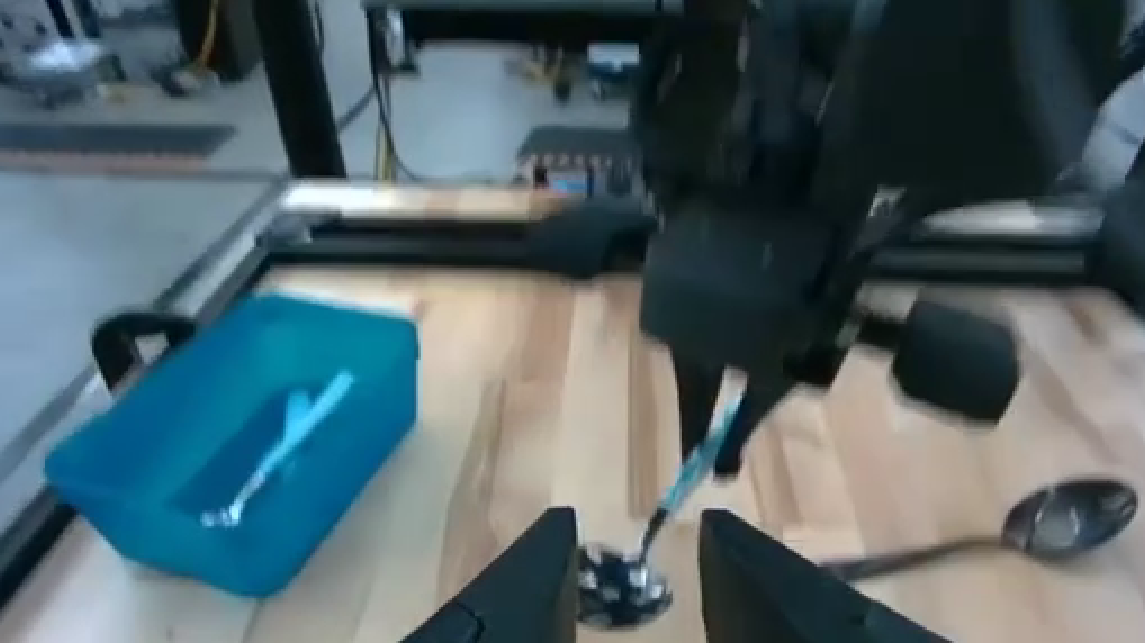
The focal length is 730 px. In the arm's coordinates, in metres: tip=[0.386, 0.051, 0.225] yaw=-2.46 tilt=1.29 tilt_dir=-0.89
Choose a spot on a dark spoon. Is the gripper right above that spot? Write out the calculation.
Dark spoon: at (1065, 520)
Going straight down, the gripper lands: below the picture
Offset right in the picture ≈ 0.250 m
Offset up in the picture ≈ 0.200 m
Picture right, in the arm's axes = (cos(yaw), sin(yaw)) = (cos(-2.46), sin(-2.46)) = (-0.777, -0.630)
Picture up, in the arm's axes = (-sin(yaw), cos(yaw)) = (0.630, -0.777)
Move = offset right × picture right + offset up × picture up = 0.250 × (-0.777, -0.630) + 0.200 × (0.630, -0.777) = (-0.068, -0.313) m
Goal = tip + move = (0.386, 0.051) + (-0.068, -0.313) = (0.318, -0.262) m
Length of the move = √((-0.068)² + (-0.313)²) = 0.320 m
Lined up (within 0.02 m)? 0.320 ≥ 0.02, so no
